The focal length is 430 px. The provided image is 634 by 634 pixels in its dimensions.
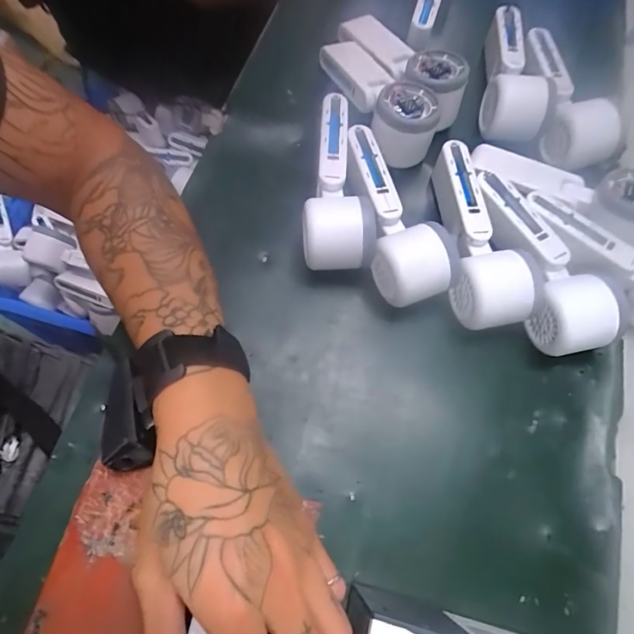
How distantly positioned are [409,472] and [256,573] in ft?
0.495

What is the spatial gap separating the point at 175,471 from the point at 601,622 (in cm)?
29.7

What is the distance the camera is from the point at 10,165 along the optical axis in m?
0.281

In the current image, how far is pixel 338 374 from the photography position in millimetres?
348

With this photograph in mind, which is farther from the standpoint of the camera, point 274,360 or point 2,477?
point 2,477

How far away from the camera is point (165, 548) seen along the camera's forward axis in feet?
0.679

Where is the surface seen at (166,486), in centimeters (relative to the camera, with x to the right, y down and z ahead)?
(-7.7, 8.7, 22.2)

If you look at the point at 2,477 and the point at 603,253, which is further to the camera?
the point at 2,477

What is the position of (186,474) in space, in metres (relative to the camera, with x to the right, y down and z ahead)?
(-0.067, 0.081, 0.223)

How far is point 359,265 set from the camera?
1.189 feet

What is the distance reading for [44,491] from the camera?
0.302 metres

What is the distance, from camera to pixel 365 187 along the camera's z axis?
36.1cm

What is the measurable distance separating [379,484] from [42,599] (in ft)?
0.707

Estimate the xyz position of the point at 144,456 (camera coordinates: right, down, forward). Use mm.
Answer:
(-103, 84, 261)

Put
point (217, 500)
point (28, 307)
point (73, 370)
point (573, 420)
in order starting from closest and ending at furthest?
point (217, 500) → point (573, 420) → point (73, 370) → point (28, 307)

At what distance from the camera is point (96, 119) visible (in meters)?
0.327

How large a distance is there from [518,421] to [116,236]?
0.329 metres

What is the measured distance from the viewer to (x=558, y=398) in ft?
1.144

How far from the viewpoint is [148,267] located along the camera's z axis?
28.6 centimetres

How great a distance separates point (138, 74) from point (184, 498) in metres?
0.709

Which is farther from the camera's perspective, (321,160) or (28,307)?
(28,307)

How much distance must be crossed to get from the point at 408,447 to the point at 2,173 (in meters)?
0.336

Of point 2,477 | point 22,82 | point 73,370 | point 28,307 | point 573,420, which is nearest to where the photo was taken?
point 22,82
